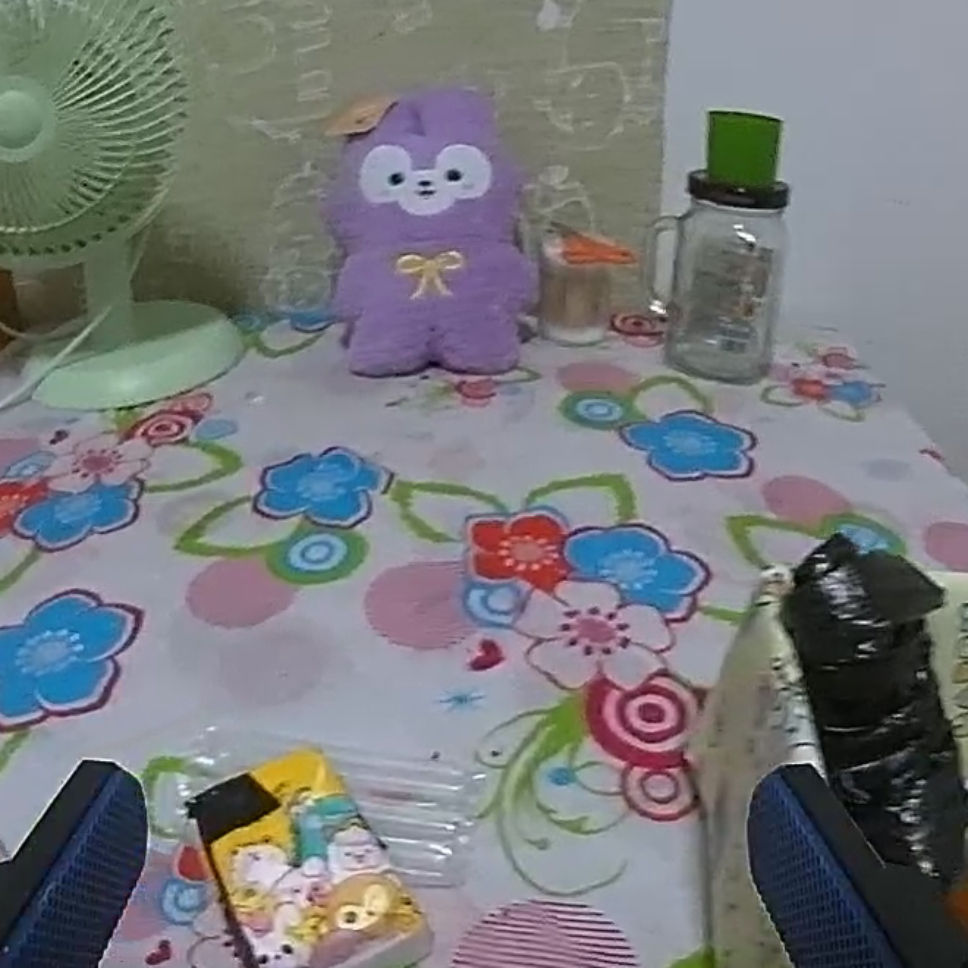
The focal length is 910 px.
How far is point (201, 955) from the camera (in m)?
0.254
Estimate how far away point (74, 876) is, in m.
0.092
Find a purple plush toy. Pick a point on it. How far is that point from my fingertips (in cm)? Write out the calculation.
Where the fingertips would meet: at (451, 785), depth ≈ 12.9 cm
Purple plush toy: at (431, 244), depth ≈ 58.6 cm
Forward = object depth - fingertip depth = 58.6 - 12.9 = 45.7 cm
Right of the fingertips ≈ -0.9 cm
Down from the fingertips ≈ -23.2 cm
Total distance = √(forward² + right² + down²) = √(45.7² + (-0.9)² + (-23.2)²) = 51.3 cm
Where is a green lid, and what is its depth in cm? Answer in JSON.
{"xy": [745, 147], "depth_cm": 52.9}
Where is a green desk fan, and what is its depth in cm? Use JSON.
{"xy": [43, 148], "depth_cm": 45.1}
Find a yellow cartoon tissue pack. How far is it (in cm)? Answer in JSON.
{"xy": [314, 874], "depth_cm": 25.1}
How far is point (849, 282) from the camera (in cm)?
70.3
